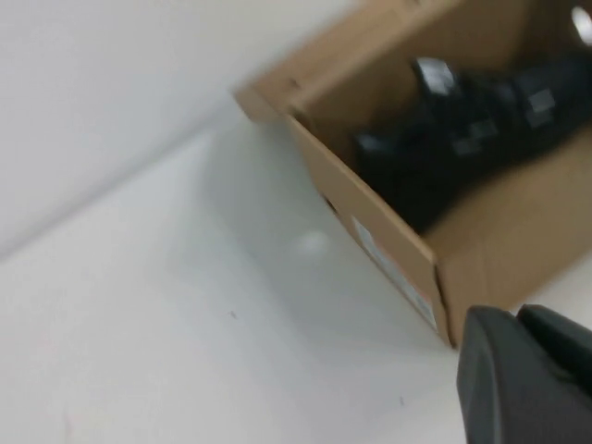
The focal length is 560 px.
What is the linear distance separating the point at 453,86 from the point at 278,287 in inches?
10.16

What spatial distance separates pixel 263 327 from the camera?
21.72 inches

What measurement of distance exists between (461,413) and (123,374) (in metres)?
0.335

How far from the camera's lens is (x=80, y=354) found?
613 millimetres

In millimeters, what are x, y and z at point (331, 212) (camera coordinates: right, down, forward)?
(44, -19, 611)

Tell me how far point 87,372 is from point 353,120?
38.1 cm

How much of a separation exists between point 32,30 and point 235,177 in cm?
27.0

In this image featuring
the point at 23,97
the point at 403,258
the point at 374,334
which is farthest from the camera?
the point at 23,97

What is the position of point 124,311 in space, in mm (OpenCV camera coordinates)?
(-188, 92, 630)

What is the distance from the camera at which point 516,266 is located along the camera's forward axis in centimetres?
40.3

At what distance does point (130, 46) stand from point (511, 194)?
1.407ft

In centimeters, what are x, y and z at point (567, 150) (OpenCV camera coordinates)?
(26.9, -7.7, 55.1)

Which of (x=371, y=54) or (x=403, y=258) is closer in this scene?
(x=403, y=258)

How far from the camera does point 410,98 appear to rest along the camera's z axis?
1.816 ft

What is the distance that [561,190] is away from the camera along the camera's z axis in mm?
372

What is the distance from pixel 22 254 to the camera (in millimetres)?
757

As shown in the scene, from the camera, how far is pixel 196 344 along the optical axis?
1.863ft

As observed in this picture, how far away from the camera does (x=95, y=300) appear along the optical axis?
25.84 inches

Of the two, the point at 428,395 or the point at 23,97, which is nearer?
the point at 428,395

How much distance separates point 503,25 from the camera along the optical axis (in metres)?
0.541

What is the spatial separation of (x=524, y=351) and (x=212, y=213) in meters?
0.604

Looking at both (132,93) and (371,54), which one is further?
(132,93)

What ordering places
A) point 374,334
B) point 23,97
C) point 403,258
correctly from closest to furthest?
point 403,258 → point 374,334 → point 23,97
